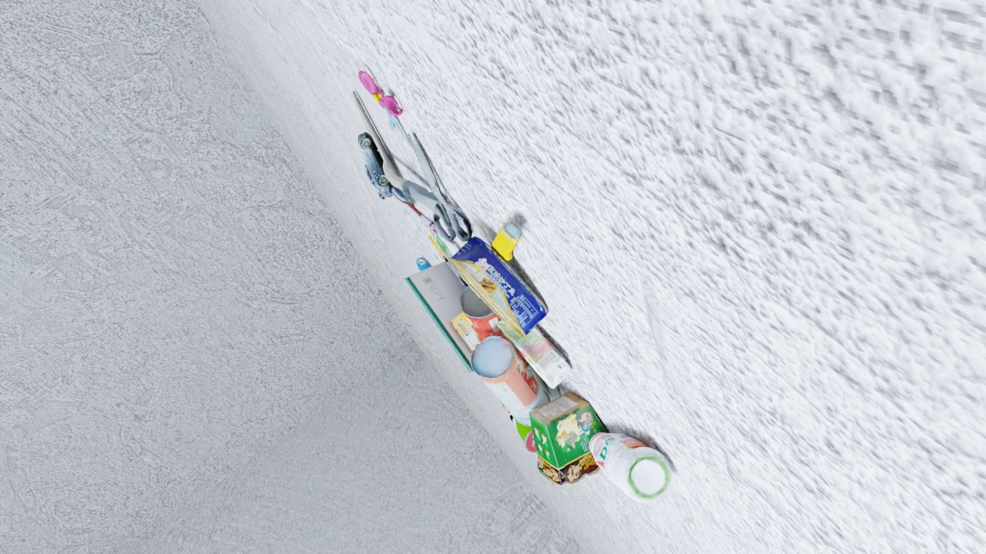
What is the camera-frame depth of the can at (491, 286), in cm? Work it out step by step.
Opposite edges: (460, 247), (536, 324)
Physical size across the line of sight: about 14.5 cm
Apparent size = sqrt((536 - 460)^2 + (324 - 247)^2) = 108 px
Focal length: about 710 px
Depth = focal length * physical size / apparent size = 710 * 14.5 / 108 = 95.3 cm
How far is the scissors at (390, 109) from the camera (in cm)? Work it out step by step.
Opposite edges: (360, 70), (410, 146)
Physical size across the line of sight: about 12.8 cm
Apparent size = sqrt((410 - 360)^2 + (146 - 70)^2) = 91 px
Depth = focal length * physical size / apparent size = 710 * 12.8 / 91 = 99.9 cm
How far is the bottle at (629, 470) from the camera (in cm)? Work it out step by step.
Opposite edges: (597, 433), (664, 491)
Physical size across the line of sight: about 12.3 cm
Apparent size = sqrt((664 - 597)^2 + (491 - 433)^2) = 89 px
Depth = focal length * physical size / apparent size = 710 * 12.3 / 89 = 98.1 cm
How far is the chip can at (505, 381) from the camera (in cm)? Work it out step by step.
Opposite edges: (481, 342), (535, 408)
Physical size across the line of sight: about 13.6 cm
Apparent size = sqrt((535 - 481)^2 + (408 - 342)^2) = 85 px
Depth = focal length * physical size / apparent size = 710 * 13.6 / 85 = 113.6 cm
